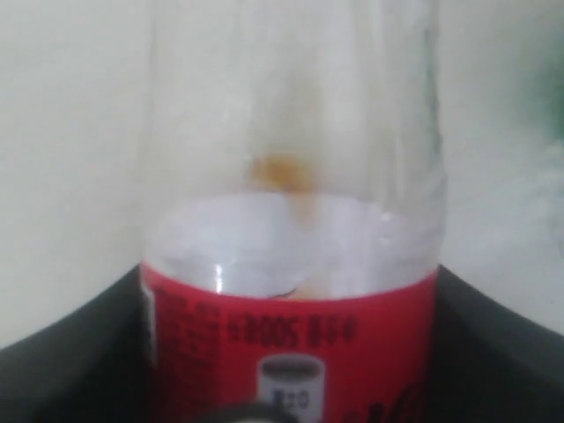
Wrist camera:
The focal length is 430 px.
Find the distance between point (x=80, y=84) and the camera.
Answer: 12.2 cm
Quick one: depth of point (x=523, y=172)?
Answer: 13.5 cm
Along the viewing direction, how far away is point (x=496, y=132)?
Answer: 13.1 cm
